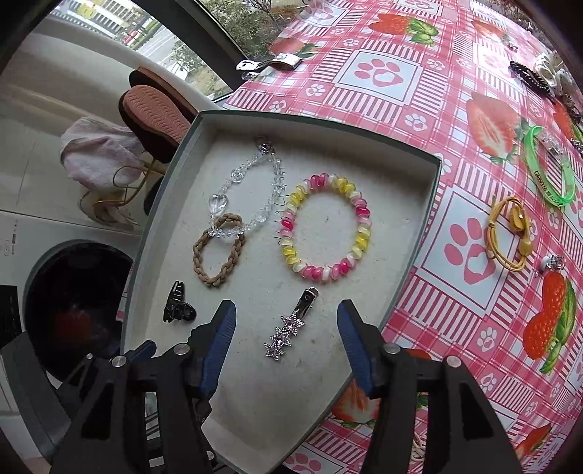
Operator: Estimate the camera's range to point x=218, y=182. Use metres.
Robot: approx. 0.198 m
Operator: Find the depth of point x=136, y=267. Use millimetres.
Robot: approx. 193 mm
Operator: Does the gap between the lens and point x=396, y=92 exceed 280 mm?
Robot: no
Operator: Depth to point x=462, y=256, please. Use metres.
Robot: approx. 0.121 m
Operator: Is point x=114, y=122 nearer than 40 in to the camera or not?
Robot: yes
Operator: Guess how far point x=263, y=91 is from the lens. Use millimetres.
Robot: approx. 203 mm
